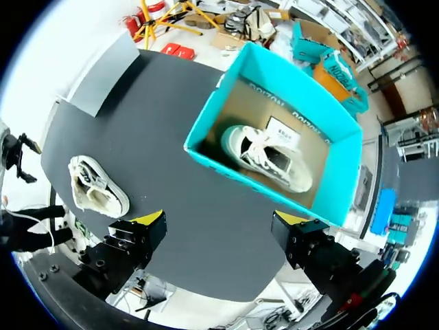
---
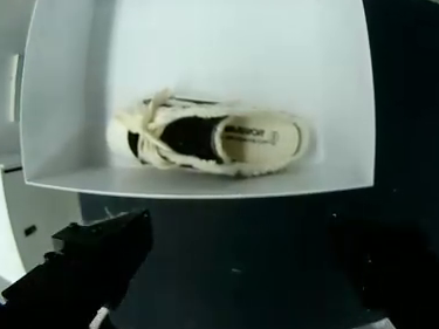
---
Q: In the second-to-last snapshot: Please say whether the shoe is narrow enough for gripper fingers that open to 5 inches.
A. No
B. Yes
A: B
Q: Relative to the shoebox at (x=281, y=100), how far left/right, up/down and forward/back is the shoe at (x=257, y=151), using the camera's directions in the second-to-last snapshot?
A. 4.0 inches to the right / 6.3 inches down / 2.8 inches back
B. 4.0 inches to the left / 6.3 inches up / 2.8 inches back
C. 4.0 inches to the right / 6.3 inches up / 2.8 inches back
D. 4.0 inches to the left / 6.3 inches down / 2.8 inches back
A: D
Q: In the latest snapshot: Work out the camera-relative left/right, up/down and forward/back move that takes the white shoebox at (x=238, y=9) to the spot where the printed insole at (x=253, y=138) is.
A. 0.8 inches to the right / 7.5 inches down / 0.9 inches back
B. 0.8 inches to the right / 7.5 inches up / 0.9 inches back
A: A
